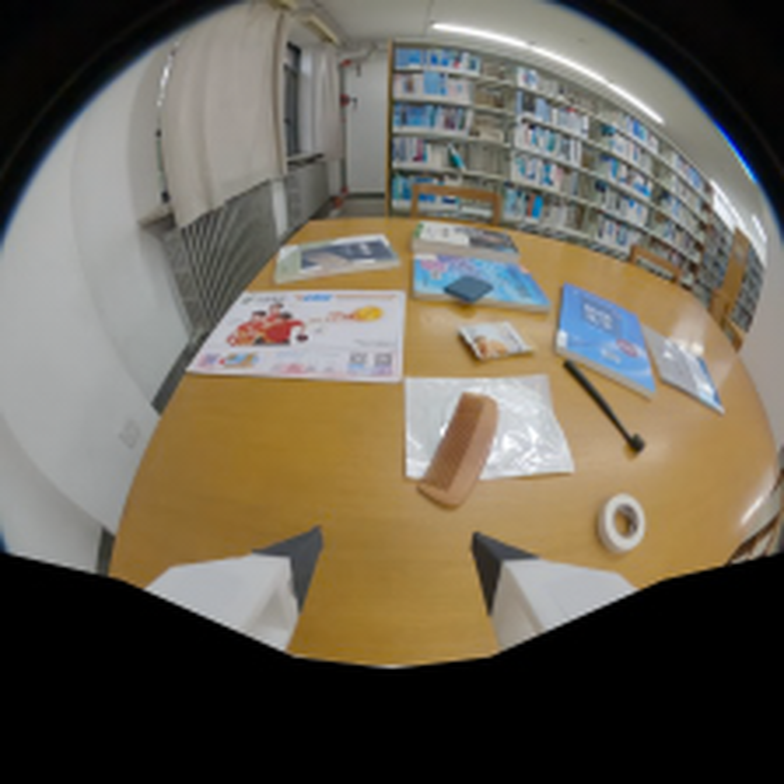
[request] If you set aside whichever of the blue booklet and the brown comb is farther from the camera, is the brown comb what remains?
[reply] yes
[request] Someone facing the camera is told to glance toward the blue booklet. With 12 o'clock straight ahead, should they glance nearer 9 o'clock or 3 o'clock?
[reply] 9 o'clock
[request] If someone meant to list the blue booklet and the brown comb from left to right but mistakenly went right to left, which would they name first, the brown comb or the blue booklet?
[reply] the blue booklet
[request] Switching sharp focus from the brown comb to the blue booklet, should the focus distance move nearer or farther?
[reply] farther
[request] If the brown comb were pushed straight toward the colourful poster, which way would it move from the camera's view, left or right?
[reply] left
